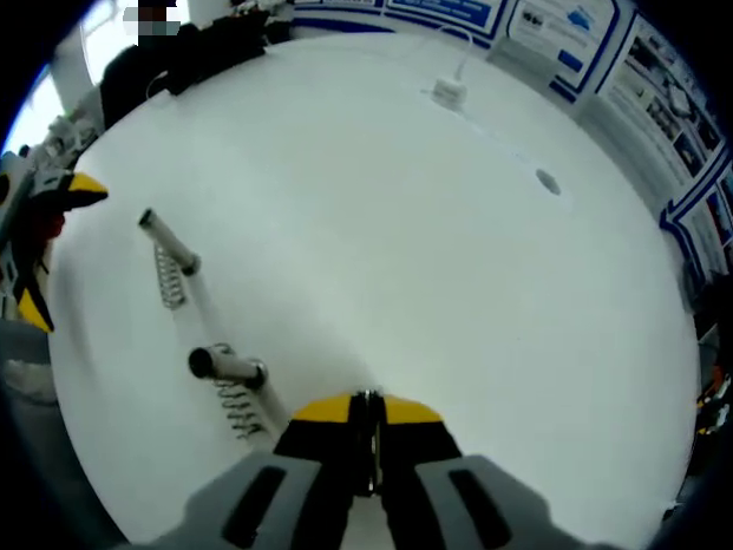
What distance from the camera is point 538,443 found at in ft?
0.360

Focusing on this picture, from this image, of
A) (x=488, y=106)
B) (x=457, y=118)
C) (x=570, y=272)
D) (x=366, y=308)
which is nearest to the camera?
(x=366, y=308)

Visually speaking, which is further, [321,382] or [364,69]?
[364,69]

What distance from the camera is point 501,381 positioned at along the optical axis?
129 millimetres

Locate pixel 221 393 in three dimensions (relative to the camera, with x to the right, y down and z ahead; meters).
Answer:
(-0.082, 0.066, 0.111)

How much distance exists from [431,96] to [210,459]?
17.47 inches

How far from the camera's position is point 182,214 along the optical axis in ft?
0.516

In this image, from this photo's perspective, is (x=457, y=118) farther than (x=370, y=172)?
Yes

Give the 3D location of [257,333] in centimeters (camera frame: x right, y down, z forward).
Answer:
(-6.1, 3.3, 12.8)

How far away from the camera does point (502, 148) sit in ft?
0.787

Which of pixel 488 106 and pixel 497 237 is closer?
pixel 497 237

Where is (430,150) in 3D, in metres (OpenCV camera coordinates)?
(0.061, -0.120, 0.212)

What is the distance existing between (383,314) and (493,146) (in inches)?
9.58

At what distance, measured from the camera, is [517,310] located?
0.150m

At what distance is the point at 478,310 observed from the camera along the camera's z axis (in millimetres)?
147

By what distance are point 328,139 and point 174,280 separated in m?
0.175

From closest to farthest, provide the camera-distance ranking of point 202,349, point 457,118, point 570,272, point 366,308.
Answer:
point 202,349, point 366,308, point 570,272, point 457,118

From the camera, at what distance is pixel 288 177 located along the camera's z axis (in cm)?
17.9

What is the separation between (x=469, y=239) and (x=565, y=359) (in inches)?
4.91

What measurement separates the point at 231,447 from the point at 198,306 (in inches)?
3.47

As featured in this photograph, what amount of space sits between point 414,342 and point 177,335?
0.147 m

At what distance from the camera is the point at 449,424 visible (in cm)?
11.6

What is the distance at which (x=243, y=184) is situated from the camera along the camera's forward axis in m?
0.173
